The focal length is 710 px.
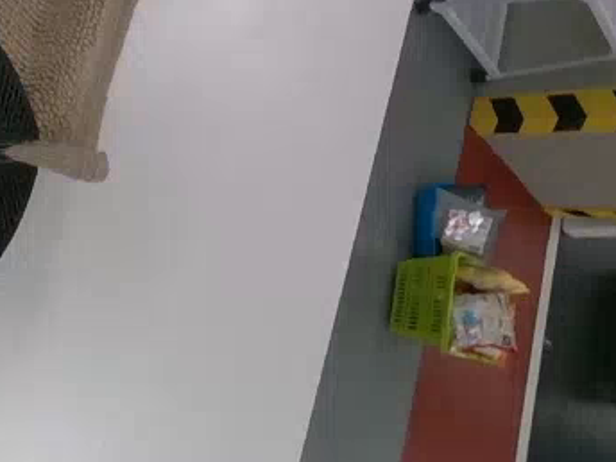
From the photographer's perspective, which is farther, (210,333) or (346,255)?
(346,255)

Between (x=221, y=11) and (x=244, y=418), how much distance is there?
17.9 centimetres

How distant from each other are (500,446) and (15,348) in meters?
2.574

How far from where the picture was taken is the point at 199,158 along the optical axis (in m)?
0.290

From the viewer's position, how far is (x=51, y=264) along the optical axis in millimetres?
240

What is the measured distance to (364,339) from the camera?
1.867 metres

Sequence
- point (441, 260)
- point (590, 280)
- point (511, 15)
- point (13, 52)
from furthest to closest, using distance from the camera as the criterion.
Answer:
point (590, 280) → point (511, 15) → point (441, 260) → point (13, 52)

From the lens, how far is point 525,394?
2.752 meters

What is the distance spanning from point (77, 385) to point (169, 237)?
65 mm

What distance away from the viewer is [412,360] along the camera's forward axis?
206.9 cm

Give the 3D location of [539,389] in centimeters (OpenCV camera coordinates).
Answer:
(89.1, 60.6, 285.2)

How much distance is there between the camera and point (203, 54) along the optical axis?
0.289 metres

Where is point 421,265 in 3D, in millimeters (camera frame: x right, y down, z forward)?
(300, 89, 1920)

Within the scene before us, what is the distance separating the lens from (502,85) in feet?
7.375

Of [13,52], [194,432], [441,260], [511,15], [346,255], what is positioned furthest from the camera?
[511,15]

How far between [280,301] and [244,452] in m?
0.067

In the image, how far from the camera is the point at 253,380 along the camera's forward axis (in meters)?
0.323

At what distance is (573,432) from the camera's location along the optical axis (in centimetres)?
318.8

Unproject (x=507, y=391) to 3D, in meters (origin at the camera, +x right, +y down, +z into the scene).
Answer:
(0.704, 0.563, 2.617)

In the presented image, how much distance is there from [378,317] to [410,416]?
0.344 meters

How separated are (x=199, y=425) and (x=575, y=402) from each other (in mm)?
3207

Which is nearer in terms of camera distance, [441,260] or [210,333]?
[210,333]

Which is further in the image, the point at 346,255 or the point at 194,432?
the point at 346,255
